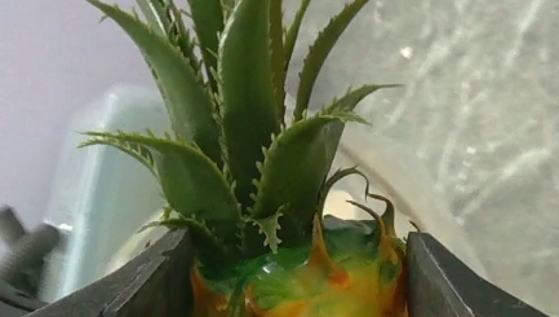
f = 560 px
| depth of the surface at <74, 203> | 52 centimetres |
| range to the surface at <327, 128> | 14 centimetres |
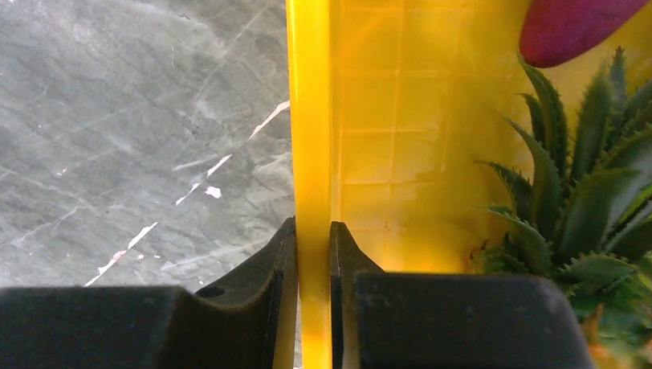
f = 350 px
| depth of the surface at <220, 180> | 18 centimetres |
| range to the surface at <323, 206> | 12 centimetres |
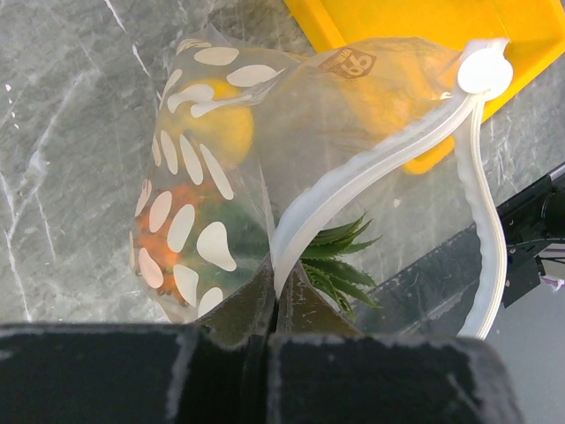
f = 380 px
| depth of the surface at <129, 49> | 33 centimetres |
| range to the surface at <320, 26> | 31 centimetres |
